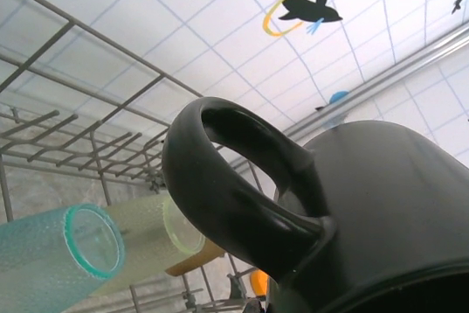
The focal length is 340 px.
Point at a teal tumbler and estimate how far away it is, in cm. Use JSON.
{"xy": [54, 255], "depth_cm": 20.0}
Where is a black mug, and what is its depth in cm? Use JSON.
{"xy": [397, 257], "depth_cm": 6.3}
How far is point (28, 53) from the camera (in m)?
0.386
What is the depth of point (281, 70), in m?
0.607
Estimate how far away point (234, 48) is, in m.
0.512
